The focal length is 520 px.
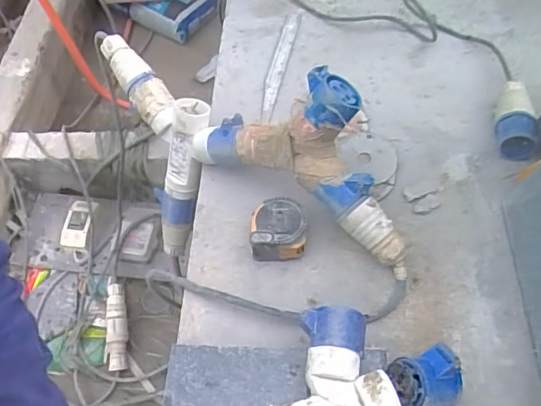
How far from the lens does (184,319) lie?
0.588 metres

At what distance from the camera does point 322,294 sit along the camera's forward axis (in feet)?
1.914

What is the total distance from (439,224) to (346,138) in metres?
0.163

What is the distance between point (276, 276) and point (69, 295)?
3.113ft

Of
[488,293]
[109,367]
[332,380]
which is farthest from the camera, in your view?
[109,367]

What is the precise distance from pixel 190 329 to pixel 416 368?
0.832ft

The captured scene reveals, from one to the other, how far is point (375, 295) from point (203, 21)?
4.458 feet

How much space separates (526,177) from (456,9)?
14.75 inches

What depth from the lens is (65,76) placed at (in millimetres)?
1631

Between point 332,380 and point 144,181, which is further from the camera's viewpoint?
point 144,181

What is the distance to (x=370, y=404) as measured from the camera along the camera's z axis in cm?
44.0

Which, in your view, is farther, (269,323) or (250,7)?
(250,7)

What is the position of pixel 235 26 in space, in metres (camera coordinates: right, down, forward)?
(-0.056, -0.285, 0.832)

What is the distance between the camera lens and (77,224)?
134.9cm

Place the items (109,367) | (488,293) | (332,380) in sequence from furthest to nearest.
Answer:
(109,367) > (488,293) > (332,380)

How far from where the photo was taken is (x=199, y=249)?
0.627 m

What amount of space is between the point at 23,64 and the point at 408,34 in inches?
48.45

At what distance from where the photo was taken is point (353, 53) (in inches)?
30.28

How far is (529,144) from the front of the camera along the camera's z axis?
0.627m

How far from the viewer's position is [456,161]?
2.162 feet

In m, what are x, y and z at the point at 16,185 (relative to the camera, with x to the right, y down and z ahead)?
(-0.719, -0.050, 1.462)

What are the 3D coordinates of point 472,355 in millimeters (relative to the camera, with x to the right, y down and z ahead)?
(208, 158, 532)

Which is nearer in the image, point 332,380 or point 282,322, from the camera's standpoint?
point 332,380
